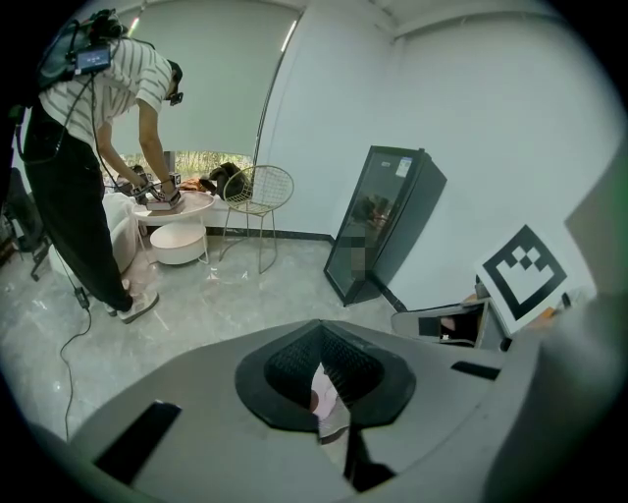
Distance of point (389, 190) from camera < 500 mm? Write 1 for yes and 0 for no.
0
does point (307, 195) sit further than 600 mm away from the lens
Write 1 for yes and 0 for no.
1
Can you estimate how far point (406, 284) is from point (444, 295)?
297 mm
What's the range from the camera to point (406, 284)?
1035 mm
